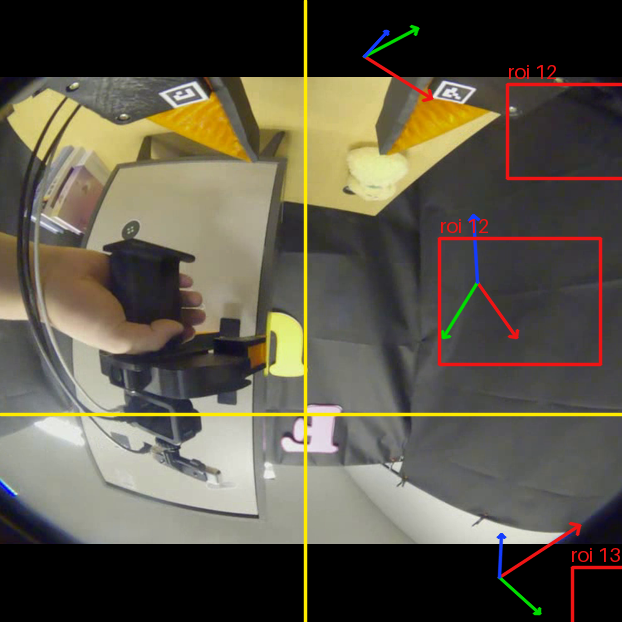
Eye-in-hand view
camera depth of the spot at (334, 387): 45.2 inches
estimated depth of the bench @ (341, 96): 13.6 inches
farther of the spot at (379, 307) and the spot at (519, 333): the spot at (379, 307)
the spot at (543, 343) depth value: 23.2 inches
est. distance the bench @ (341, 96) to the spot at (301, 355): 40.9 inches
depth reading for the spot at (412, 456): 43.7 inches
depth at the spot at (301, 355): 44.2 inches
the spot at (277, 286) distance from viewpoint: 42.0 inches
